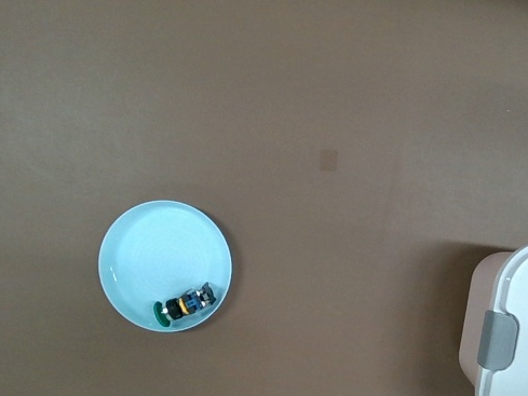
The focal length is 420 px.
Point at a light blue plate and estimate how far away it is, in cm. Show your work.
Location: (162, 248)
Edge pixels: (98, 266), (231, 266)
Size in pixels = 231 − 98 = 133 px
Real size ≈ 18.6 cm
Depth = focal length × real size / size in pixels = 420 × 18.6 / 133 = 58.7 cm
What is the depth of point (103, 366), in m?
0.61
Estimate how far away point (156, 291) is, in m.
0.60
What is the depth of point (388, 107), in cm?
58.3
